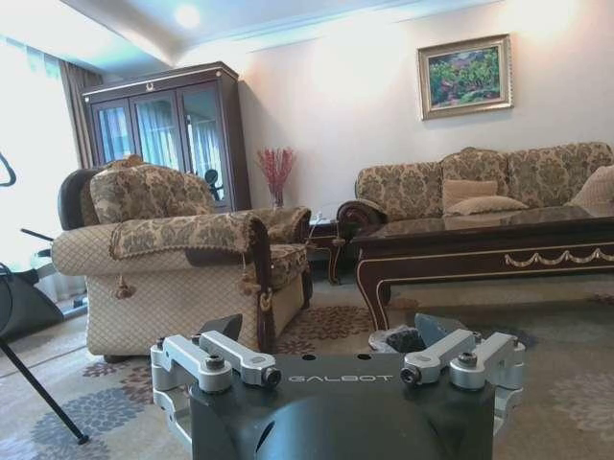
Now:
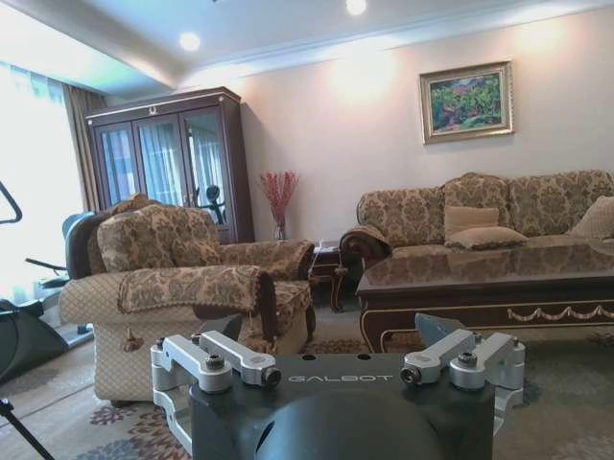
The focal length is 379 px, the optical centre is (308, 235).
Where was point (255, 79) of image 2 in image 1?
[253, 56]
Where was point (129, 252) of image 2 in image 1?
[122, 203]
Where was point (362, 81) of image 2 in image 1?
[360, 57]
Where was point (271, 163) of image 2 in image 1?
[269, 140]
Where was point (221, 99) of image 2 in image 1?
[218, 74]
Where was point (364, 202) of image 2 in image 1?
[362, 177]
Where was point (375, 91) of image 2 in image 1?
[373, 67]
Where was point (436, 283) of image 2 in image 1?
[433, 230]
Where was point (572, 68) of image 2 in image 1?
[572, 40]
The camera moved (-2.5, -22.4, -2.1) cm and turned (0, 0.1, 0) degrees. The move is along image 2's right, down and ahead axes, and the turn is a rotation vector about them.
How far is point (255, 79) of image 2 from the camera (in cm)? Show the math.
In image 1: (253, 56)
Lens distortion: small
With the camera's turn undone = (253, 56) rotated by (0, -0.1, 0) degrees = (252, 56)
Disparity in y = 56 − 79 = -23 px
Pixels from centre = 56 − 235 = -179 px
Depth = (focal length × move down − pixels from centre × move ahead) / disparity = (379 × (-22.4) − (-179) × (-2.1)) / (-23) = (-8489.6 − 375.9) / (-23) = -8865.5 / (-23) = 385.5 cm
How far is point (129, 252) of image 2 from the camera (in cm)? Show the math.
In image 1: (122, 203)
Lens distortion: small
With the camera's turn undone = (122, 203) rotated by (0, -0.1, 0) degrees = (121, 203)
Disparity in y = 203 − 252 = -49 px
Pixels from centre = 203 − 235 = -32 px
Depth = (focal length × move down − pixels from centre × move ahead) / disparity = (379 × (-22.4) − (-32) × (-2.1)) / (-49) = (-8489.6 − 67.2) / (-49) = -8556.8 / (-49) = 174.6 cm
